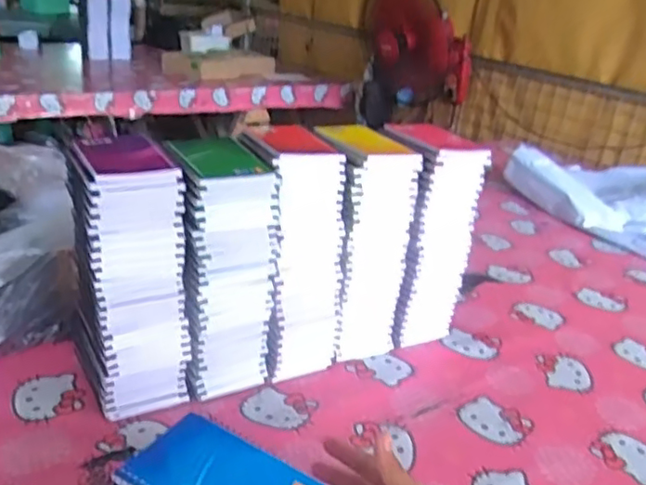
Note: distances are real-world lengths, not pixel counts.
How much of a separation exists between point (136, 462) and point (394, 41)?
193.4 centimetres

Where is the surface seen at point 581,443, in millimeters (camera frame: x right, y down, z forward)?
(306, 238, 742)

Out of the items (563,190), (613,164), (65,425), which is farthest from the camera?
(613,164)

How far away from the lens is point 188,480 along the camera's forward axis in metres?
0.448

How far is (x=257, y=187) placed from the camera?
64.7cm

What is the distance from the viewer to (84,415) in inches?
27.68

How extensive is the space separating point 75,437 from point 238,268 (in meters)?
0.251

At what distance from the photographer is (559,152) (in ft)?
7.024

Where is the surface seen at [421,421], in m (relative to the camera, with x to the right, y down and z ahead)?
(0.118, 0.214, 0.749)

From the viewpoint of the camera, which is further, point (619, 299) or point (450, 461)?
point (619, 299)

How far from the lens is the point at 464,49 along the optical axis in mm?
2359

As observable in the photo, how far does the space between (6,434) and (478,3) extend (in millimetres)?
2245

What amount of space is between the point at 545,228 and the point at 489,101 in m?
1.086

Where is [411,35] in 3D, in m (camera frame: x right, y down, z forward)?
(0.340, -0.792, 2.402)

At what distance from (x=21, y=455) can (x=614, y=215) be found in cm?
132.5

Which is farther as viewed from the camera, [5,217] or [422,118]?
[422,118]

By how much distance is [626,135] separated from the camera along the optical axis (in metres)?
1.900

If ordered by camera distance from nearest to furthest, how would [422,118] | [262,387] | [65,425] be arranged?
[65,425] → [262,387] → [422,118]

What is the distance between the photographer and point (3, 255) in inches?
28.04

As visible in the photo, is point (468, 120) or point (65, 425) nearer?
point (65, 425)

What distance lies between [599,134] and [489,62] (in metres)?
0.533

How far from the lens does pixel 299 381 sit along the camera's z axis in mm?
805

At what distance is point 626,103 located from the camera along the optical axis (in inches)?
74.18
